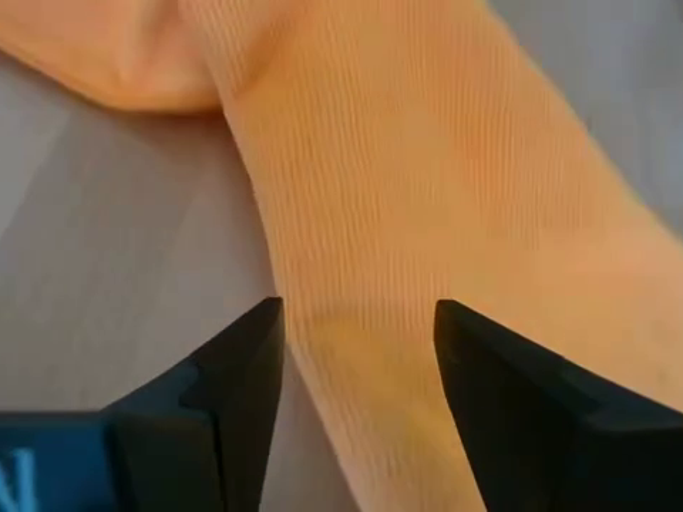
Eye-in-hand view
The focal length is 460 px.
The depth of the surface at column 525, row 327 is 16.0 cm.
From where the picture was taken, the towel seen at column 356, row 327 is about 13.8 cm away.
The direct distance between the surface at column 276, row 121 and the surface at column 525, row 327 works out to 10.8 cm.
